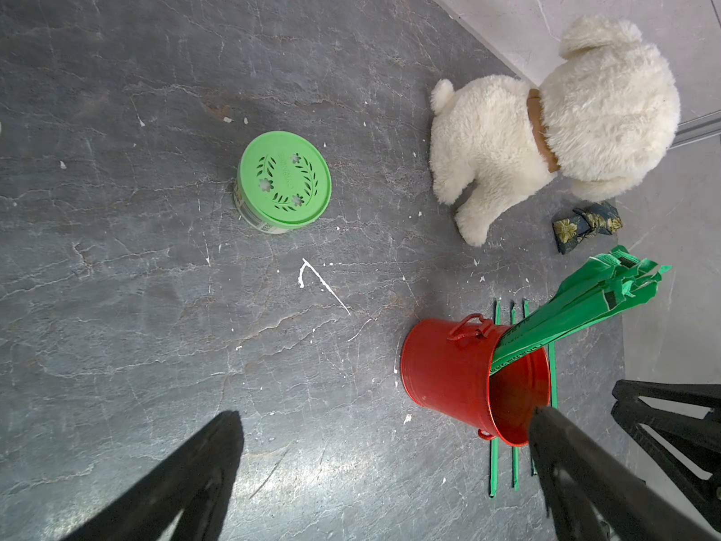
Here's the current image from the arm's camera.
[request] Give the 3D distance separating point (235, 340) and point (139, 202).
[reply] 11.5 centimetres
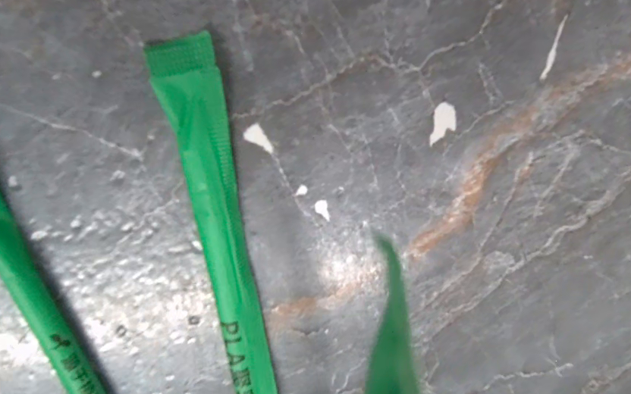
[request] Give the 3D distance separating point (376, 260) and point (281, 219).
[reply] 3.0 centimetres
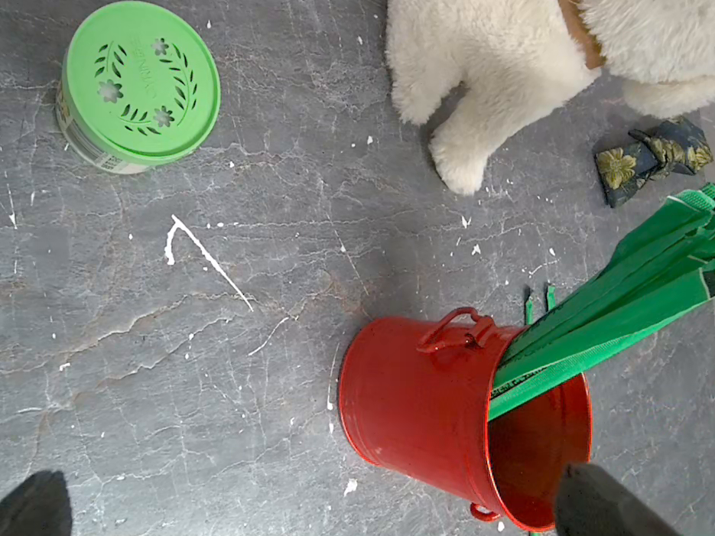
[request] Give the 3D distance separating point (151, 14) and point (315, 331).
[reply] 19.3 centimetres
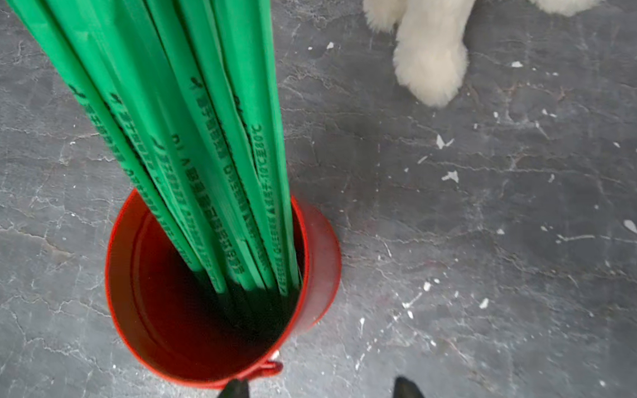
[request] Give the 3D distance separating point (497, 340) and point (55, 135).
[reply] 37.7 centimetres
